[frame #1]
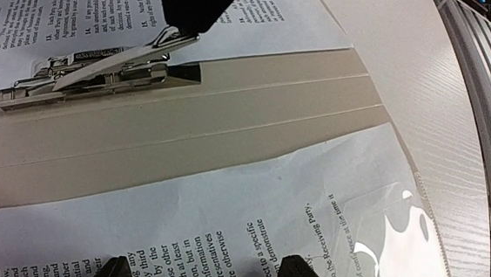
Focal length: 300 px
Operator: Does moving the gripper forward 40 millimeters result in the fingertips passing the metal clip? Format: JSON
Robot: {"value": false}
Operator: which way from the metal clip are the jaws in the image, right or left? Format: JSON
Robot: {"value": "right"}
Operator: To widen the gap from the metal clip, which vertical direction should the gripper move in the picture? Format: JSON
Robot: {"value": "down"}
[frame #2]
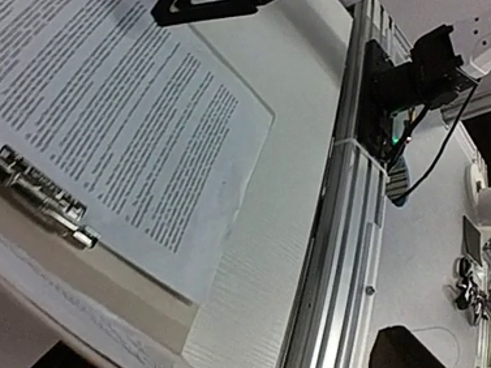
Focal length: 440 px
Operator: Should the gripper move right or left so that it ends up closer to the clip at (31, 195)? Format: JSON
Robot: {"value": "left"}
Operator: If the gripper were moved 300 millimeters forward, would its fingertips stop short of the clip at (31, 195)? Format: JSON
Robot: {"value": false}
